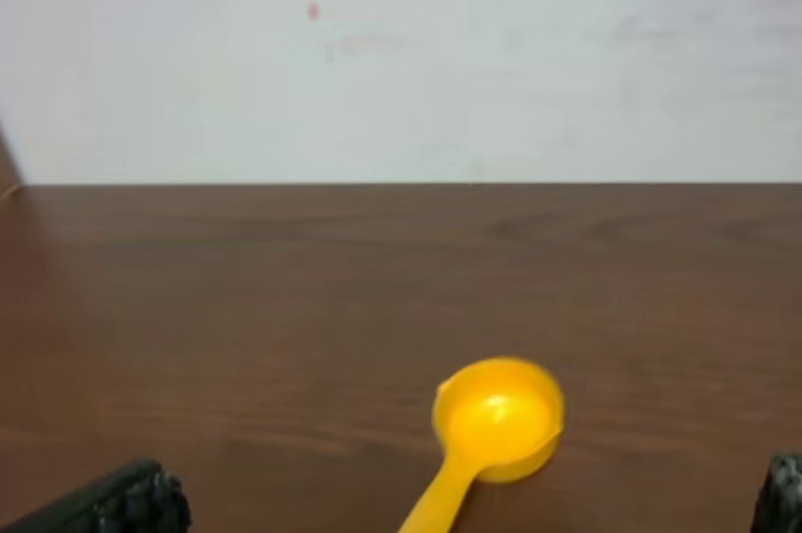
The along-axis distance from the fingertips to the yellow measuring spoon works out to 0.198 meters.
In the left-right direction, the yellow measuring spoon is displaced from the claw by 0.013 meters to the right.
